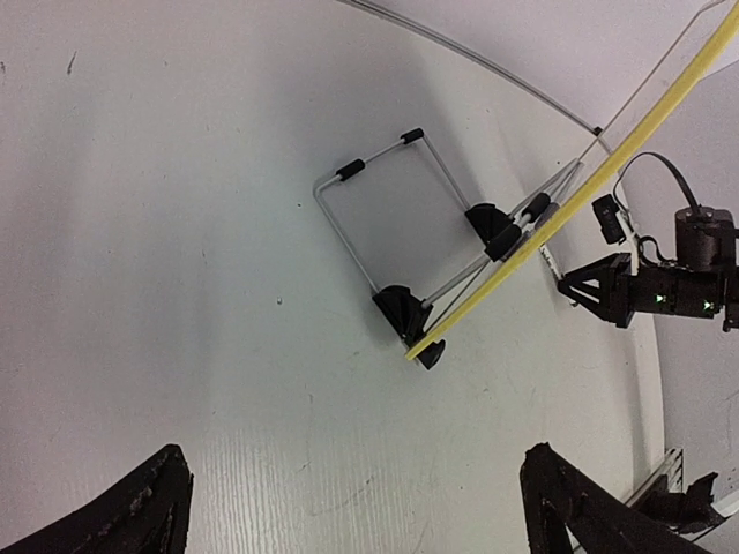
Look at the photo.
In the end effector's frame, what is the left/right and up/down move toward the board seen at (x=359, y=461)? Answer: It's 0.1 centimetres to the left and 16.1 centimetres down.
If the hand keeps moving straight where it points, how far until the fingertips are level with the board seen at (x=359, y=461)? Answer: About 12.3 centimetres along the axis.
